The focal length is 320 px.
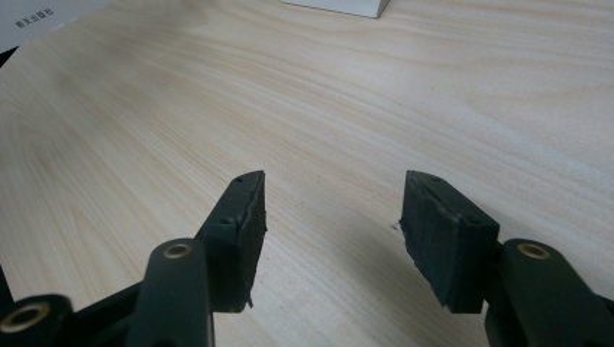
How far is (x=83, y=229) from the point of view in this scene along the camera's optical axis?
0.211m

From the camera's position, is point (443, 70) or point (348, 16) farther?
point (348, 16)

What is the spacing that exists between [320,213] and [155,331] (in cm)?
10.6

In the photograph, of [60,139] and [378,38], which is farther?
[60,139]

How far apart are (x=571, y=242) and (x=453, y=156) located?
1.94 inches

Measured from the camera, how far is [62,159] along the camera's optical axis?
0.830 feet

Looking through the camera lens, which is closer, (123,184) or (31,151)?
(123,184)

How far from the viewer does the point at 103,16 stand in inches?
12.87

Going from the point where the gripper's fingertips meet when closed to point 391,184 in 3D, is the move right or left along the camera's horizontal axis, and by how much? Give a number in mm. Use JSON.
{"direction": "right", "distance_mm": 29}

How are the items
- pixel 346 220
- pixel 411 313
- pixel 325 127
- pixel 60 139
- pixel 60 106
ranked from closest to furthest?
pixel 411 313
pixel 346 220
pixel 325 127
pixel 60 139
pixel 60 106

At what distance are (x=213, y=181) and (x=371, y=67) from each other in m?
0.108

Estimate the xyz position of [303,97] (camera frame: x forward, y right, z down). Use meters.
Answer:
(0.179, -0.002, -0.043)

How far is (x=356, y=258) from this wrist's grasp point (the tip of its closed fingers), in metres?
0.039

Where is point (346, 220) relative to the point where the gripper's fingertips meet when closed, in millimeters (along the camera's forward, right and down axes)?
(30, 9, 15)

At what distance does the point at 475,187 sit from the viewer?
0.126 m

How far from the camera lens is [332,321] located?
128 mm

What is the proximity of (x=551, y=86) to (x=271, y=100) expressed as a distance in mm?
135

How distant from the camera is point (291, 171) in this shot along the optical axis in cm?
16.3

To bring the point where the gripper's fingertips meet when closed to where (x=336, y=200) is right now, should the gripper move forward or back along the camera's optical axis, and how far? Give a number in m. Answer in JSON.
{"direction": "forward", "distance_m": 0.035}

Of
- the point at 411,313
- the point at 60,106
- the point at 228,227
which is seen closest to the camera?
the point at 228,227

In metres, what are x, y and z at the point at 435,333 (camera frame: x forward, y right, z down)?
(0.113, 0.047, 0.058)

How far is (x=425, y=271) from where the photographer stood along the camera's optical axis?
0.084 m

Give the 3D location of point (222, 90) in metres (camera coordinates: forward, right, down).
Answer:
(0.209, -0.056, -0.055)

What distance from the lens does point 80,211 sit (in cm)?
21.9

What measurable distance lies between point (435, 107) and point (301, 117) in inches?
2.69

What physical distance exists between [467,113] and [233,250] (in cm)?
11.9

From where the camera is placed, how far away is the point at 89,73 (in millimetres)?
291
